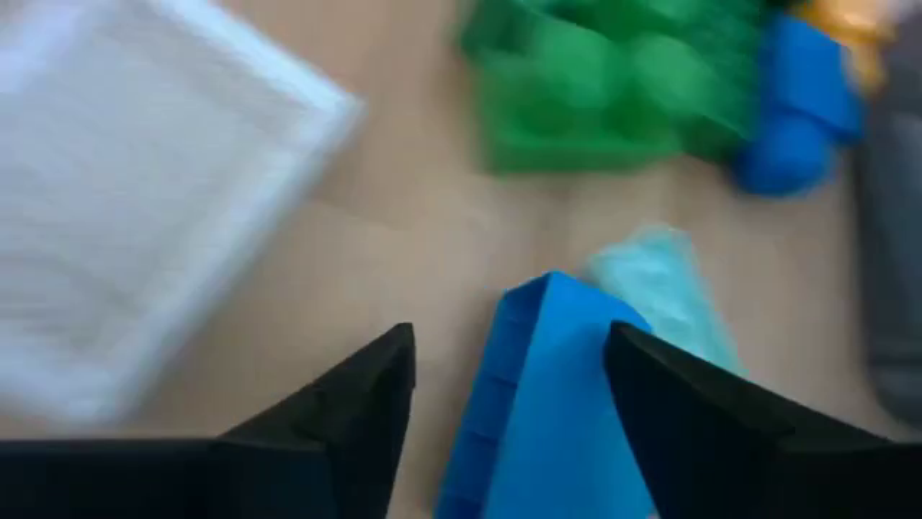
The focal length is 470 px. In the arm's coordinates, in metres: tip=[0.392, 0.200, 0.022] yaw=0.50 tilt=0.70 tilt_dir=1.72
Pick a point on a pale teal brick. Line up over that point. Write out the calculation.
Pale teal brick: pixel (666, 296)
Spot straight below the gripper: (509, 340)
Gap right in the image ≈ 0.052 m
Gap up in the image ≈ 0.015 m
Image right, in the arm's axes = (cos(yaw), sin(yaw)) = (cos(0.50), sin(0.50)) = (0.878, 0.479)
Image up, in the arm's axes = (-sin(yaw), cos(yaw)) = (-0.479, 0.878)
Move = gap right × image right + gap up × image up = 0.052 × (0.878, 0.479) + 0.015 × (-0.479, 0.878) = (0.038, 0.038) m
Target = tip + move = (0.392, 0.200) + (0.038, 0.038) = (0.430, 0.238) m
Length of the move = √(0.038² + 0.038²) = 0.054 m
Lined up before moving (within 0.02 m)? 0.054 ≥ 0.02, so no
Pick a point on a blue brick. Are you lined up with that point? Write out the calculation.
Blue brick: pixel (540, 397)
Spot straight below the gripper: (509, 340)
Gap right in the image ≈ 0.004 m
Gap up in the image ≈ -0.013 m
Image right, in the arm's axes = (cos(yaw), sin(yaw)) = (cos(0.50), sin(0.50)) = (0.878, 0.479)
Image up, in the arm's axes = (-sin(yaw), cos(yaw)) = (-0.479, 0.878)
Move = gap right × image right + gap up × image up = 0.004 × (0.878, 0.479) + (-0.013) × (-0.479, 0.878) = (0.010, -0.009) m
Target = tip + move = (0.392, 0.200) + (0.010, -0.009) = (0.402, 0.191) m
Length of the move = √(0.010² + (-0.009)²) = 0.013 m
Lined up (within 0.02 m)? 0.013 < 0.02, so yes
